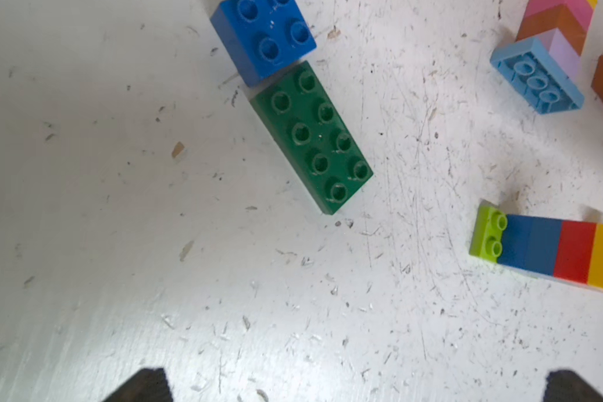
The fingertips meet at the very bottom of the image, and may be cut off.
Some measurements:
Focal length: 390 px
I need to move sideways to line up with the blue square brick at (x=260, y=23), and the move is 4.0 cm left.
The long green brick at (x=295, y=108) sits 11.6 cm from the gripper's fingertips.
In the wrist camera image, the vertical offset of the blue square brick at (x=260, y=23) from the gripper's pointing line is 6.6 cm up.
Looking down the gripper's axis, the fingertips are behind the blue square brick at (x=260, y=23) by 10.7 cm.
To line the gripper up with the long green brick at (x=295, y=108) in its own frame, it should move 2.8 cm left and 3.1 cm up.
